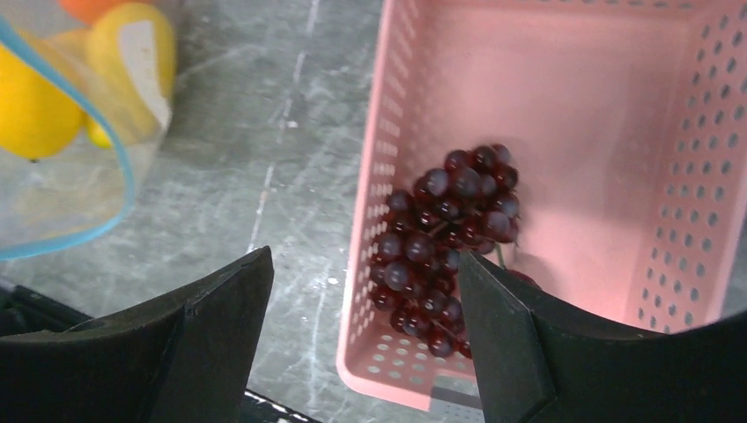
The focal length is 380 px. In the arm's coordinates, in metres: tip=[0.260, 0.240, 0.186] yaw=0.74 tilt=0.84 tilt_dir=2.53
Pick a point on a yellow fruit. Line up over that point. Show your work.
Yellow fruit: pixel (130, 44)
Where the gripper would land: (416, 224)
Offset right in the picture ≈ -0.217 m
Offset up in the picture ≈ 0.137 m
Picture right, in the arm's axes = (cos(yaw), sin(yaw)) = (cos(0.74), sin(0.74)) = (0.738, 0.674)
Picture up, in the arm's axes = (-sin(yaw), cos(yaw)) = (-0.674, 0.738)
Move = offset right · picture right + offset up · picture up = -0.217 · (0.738, 0.674) + 0.137 · (-0.674, 0.738) = (-0.252, -0.045) m
New position = tip + move = (0.260, 0.240) + (-0.252, -0.045) = (0.008, 0.195) m
Length of the move = √((-0.252)² + (-0.045)²) = 0.256 m
Lined up already (within 0.02 m)? 0.256 ≥ 0.02, so no
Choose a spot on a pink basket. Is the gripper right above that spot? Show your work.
Pink basket: pixel (595, 81)
Where the gripper would land: (416, 224)
Offset right in the picture ≈ 0.128 m
Offset up in the picture ≈ 0.106 m
Picture right, in the arm's axes = (cos(yaw), sin(yaw)) = (cos(0.74), sin(0.74)) = (0.738, 0.674)
Picture up, in the arm's axes = (-sin(yaw), cos(yaw)) = (-0.674, 0.738)
Move = offset right · picture right + offset up · picture up = 0.128 · (0.738, 0.674) + 0.106 · (-0.674, 0.738) = (0.023, 0.164) m
New position = tip + move = (0.260, 0.240) + (0.023, 0.164) = (0.283, 0.404) m
Length of the move = √(0.023² + 0.164²) = 0.166 m
Lined up (within 0.02 m)? 0.166 ≥ 0.02, so no
